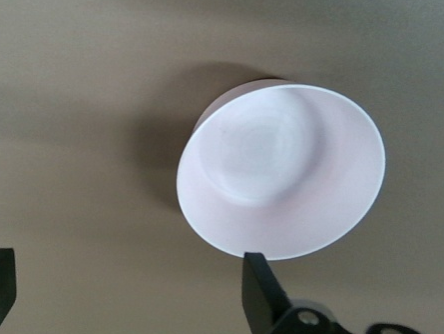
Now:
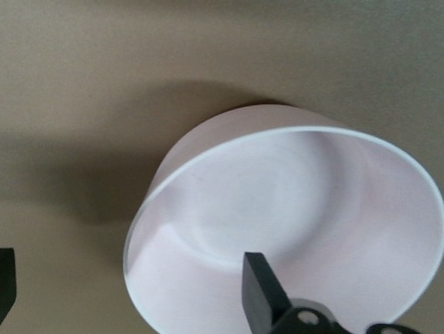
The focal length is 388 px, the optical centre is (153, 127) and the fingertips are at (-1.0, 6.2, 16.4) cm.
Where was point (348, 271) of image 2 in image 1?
[323, 204]
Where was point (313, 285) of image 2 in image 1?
[299, 215]
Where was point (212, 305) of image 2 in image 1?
[231, 224]
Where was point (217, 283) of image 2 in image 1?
[234, 211]
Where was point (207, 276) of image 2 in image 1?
[227, 206]
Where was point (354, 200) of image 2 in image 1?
[330, 150]
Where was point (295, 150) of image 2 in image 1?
[290, 110]
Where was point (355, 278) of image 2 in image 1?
[327, 208]
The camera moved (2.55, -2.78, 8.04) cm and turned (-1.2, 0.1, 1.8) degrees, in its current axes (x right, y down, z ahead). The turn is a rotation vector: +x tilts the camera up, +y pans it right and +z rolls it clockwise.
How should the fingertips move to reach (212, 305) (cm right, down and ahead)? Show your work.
Same point in image 1: (231, 224)
Lens distortion: small
Corrected for the turn = (231, 224) rotated by (1.2, -0.1, -1.8) degrees = (233, 213)
Parallax in y = 213 − 305 = -92 px
Pixels from centre = 213 − 127 = 86 px
Depth = (focal length × move down − pixels from centre × move ahead) ÷ parallax = (388 × (-2.78) − 86 × 8.04) ÷ (-92) = (-1078.64 − 691.44) ÷ (-92) = -1770.08 ÷ (-92) = 19.2 cm
Right of the camera = (x − centre x) × depth ÷ focal length = (212 − 153) × 19.2 ÷ 388 = 2.9 cm
Down from the camera = (y − centre y) × depth ÷ focal length = (305 − 127) × 19.2 ÷ 388 = 8.8 cm
From the fingertips = (right, down, depth) − fingertips = (2.9, 8.8, 19.2) − (-1.0, 6.2, 16.4) = (3.9, 2.6, 2.8) cm
Would the fingertips close on that exact spot? no
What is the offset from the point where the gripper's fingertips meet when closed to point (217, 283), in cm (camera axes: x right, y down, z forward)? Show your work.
Same point in image 1: (234, 211)
Lens distortion: small
Corrected for the turn = (234, 211) rotated by (1.2, -0.1, -1.8) degrees = (235, 200)
Parallax in y = 200 − 283 = -83 px
Pixels from centre = 200 − 127 = 73 px
Depth = (focal length × move down − pixels from centre × move ahead) ÷ parallax = (388 × (-2.78) − 73 × 8.04) ÷ (-83) = (-1078.64 − 586.92) ÷ (-83) = -1665.56 ÷ (-83) = 20.1 cm
Right of the camera = (x − centre x) × depth ÷ focal length = (217 − 153) × 20.1 ÷ 388 = 3.3 cm
Down from the camera = (y − centre y) × depth ÷ focal length = (283 − 127) × 20.1 ÷ 388 = 8.1 cm
From the fingertips = (right, down, depth) − fingertips = (3.3, 8.1, 20.1) − (-1.0, 6.2, 16.4) = (4.3, 1.9, 3.7) cm
Would the fingertips close on that exact spot? no
